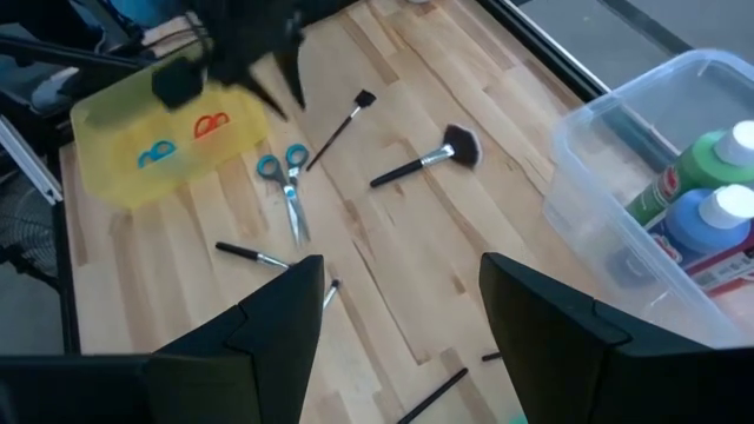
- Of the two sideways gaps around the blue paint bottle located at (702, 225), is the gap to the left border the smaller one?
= no
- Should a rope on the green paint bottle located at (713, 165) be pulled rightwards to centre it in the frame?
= no
